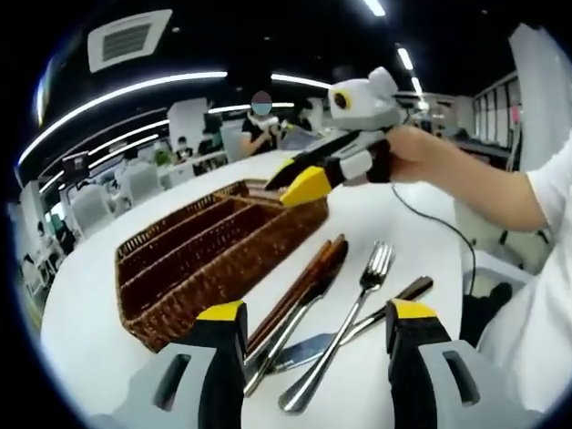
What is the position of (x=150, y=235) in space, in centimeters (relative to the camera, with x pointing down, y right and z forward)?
(3.7, -26.8, 31.0)

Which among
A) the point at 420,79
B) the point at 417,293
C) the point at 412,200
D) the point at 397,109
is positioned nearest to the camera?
the point at 417,293

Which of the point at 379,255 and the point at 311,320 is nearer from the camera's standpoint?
the point at 311,320

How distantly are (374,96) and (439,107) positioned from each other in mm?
4286

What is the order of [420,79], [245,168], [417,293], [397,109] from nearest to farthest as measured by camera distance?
[417,293] < [397,109] < [245,168] < [420,79]

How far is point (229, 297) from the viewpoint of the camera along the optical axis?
0.621ft

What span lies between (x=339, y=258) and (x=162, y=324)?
0.685ft

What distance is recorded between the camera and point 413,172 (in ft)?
0.648

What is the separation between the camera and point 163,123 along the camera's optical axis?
276.9 cm

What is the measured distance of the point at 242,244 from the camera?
201 mm

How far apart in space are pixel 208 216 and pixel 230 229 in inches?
3.17

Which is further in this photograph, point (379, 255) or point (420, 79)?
point (420, 79)

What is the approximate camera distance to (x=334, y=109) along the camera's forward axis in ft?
0.684

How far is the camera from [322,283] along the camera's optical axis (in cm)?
18.8

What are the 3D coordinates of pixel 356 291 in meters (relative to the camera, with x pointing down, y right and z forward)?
(0.076, 0.069, 0.171)

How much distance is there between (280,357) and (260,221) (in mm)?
221

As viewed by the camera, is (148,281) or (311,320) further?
(148,281)

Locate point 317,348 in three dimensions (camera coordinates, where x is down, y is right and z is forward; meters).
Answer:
(0.106, 0.022, 0.125)

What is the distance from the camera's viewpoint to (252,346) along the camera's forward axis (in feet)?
0.438

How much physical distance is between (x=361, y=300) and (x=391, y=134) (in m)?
0.177

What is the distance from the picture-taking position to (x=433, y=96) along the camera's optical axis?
2546 millimetres

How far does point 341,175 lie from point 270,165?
2.323 feet

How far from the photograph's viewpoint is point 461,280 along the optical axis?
0.134m
